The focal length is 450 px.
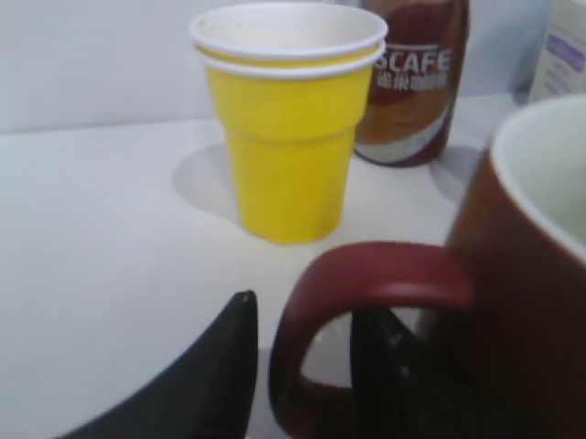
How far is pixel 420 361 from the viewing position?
0.274ft

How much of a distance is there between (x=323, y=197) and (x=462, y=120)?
16.2 cm

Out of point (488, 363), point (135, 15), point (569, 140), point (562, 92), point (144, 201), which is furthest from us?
point (135, 15)

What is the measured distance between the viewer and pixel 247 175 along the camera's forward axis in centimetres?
17.5

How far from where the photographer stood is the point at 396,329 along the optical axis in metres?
0.096

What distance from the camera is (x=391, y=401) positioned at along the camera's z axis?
79 mm

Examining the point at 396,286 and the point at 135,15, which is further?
the point at 135,15

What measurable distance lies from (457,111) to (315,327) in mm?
268

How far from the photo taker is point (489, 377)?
76 millimetres

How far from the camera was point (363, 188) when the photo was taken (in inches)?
8.93

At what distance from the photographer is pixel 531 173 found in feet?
0.334

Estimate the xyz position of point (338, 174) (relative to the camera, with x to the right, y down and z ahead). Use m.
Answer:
(0.018, -0.012, 0.180)

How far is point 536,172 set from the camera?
0.103 m

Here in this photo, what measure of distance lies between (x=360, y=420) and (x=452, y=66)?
0.173m

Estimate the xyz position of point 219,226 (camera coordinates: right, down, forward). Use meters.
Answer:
(-0.033, 0.010, 0.202)

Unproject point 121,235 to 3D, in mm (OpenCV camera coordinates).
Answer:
(-75, 14, 197)

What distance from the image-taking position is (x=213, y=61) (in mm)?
146

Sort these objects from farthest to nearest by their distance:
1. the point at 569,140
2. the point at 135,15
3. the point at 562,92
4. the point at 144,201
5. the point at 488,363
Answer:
1. the point at 135,15
2. the point at 144,201
3. the point at 562,92
4. the point at 569,140
5. the point at 488,363

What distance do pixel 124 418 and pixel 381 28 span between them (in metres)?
0.146

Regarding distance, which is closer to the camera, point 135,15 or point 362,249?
point 362,249

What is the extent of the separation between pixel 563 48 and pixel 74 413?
0.667 ft

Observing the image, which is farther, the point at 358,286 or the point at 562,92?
the point at 562,92

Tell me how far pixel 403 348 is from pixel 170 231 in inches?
5.33
